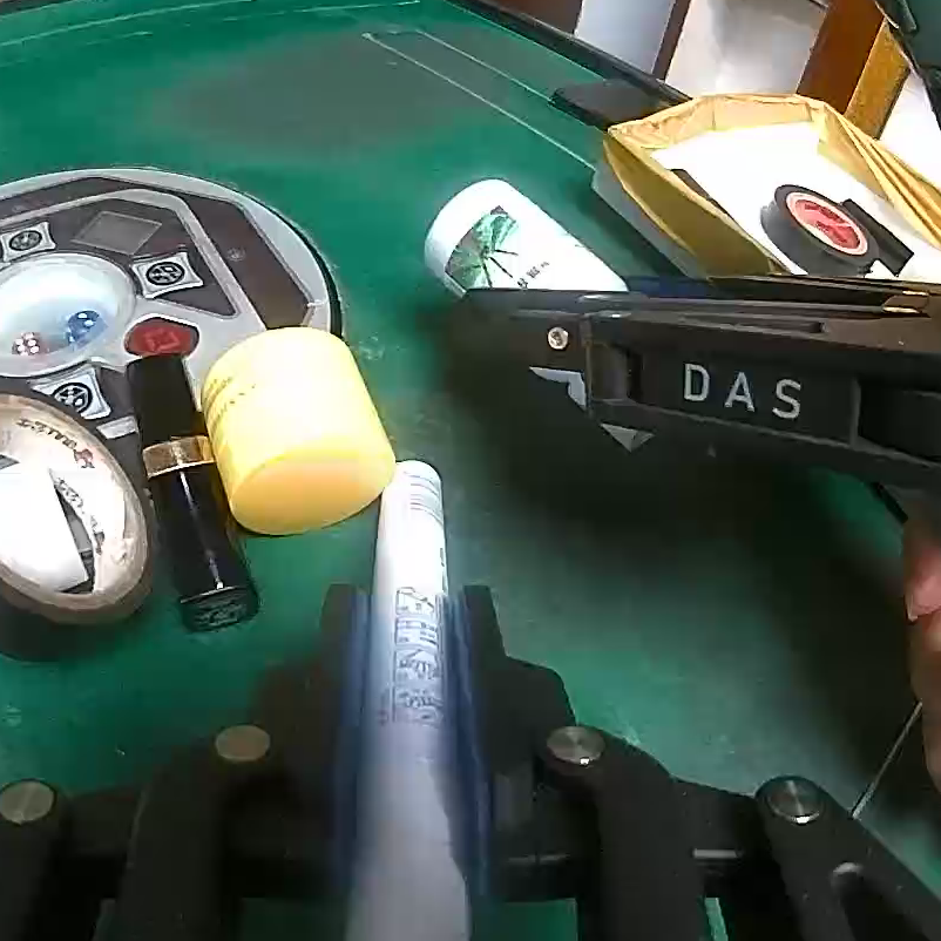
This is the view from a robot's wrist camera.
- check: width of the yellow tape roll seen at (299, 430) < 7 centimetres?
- yes
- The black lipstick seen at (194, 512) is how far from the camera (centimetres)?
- 15.3 centimetres
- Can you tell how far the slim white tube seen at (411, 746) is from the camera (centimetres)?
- 9.5 centimetres
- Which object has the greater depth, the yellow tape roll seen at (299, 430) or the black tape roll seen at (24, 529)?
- the yellow tape roll
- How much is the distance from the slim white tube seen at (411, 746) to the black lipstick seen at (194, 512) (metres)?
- 0.079 metres
